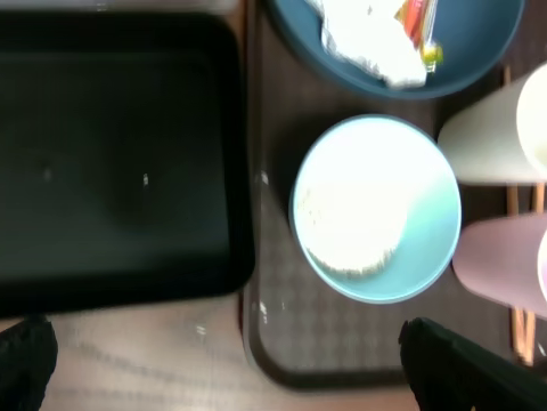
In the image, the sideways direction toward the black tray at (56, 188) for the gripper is left.
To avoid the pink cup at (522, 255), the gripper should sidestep left.
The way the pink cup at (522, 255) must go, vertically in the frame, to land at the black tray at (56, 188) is up.
